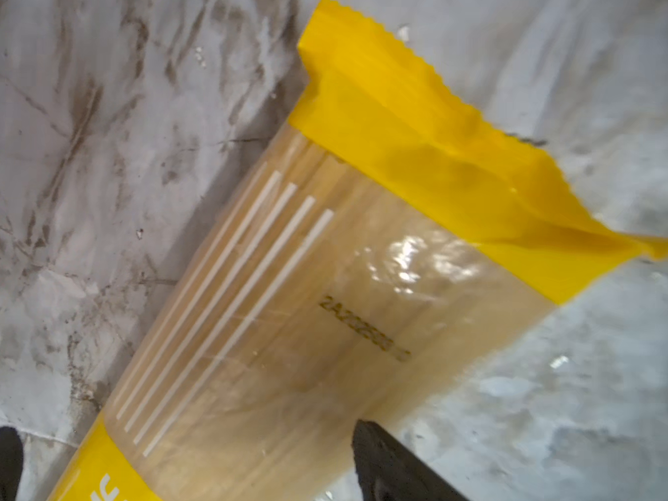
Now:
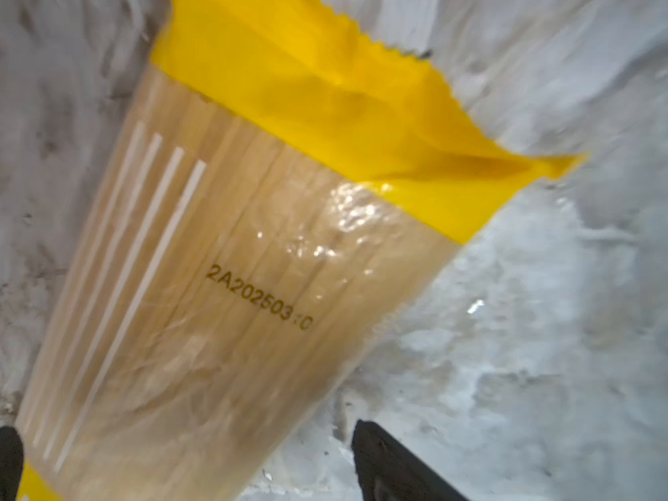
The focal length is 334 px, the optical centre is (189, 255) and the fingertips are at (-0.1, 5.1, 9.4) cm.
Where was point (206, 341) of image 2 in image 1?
[307, 359]
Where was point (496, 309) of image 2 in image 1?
[581, 367]
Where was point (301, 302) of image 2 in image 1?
[401, 337]
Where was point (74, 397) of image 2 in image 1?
[174, 392]
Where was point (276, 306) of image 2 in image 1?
[378, 337]
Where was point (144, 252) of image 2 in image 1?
[265, 278]
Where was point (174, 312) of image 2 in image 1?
[281, 330]
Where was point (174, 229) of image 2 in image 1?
[296, 262]
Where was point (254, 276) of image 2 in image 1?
[362, 309]
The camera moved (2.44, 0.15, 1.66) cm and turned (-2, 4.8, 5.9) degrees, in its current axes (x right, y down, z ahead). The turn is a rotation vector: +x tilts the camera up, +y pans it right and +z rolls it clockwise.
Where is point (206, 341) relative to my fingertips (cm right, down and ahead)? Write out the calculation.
Same point in image 1: (307, 359)
Lens distortion: small
Corrected for the turn = (307, 359) rotated by (2, -4.8, -5.9) degrees = (284, 333)
Shift in x = 284 - 206 = 78 px
Pixels from centre = 284 - 189 = 95 px
Depth = (focal length · move right - pixels from centre · move ahead) / shift = (334 · 2.44 - 95 · 1.66) / 78 = (814.96 - 157.7) / 78 = 657.26 / 78 = 8.4 cm
Right of the camera ≈ 0.4 cm
Down from the camera ≈ 2.0 cm
Offset = (right, down, depth) - fingertips = (0.4, 2.0, 8.4) - (-0.1, 5.1, 9.4) = (0.5, -3.1, -1.0) cm
Would the fingertips close on that exact spot? no
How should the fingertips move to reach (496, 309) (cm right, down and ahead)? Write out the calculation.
Same point in image 1: (581, 367)
Lens distortion: small
Corrected for the turn = (581, 367) rotated by (2, -4.8, -5.9) degrees = (525, 310)
Shift in x = 525 - 496 = 29 px
Pixels from centre = 525 - 189 = 336 px
Depth = (focal length · move right - pixels from centre · move ahead) / shift = (334 · 2.44 - 336 · 1.66) / 29 = (814.96 - 557.76) / 29 = 257.2 / 29 = 8.9 cm
Right of the camera = (x - centre x) · depth / focal length = (496 - 189) · 8.9 / 334 = 8.2 cm
Down from the camera = (y - centre y) · depth / focal length = (309 - 255) · 8.9 / 334 = 1.4 cm
Offset = (right, down, depth) - fingertips = (8.2, 1.4, 8.9) - (-0.1, 5.1, 9.4) = (8.3, -3.7, -0.5) cm
Would the fingertips close on that exact spot? no
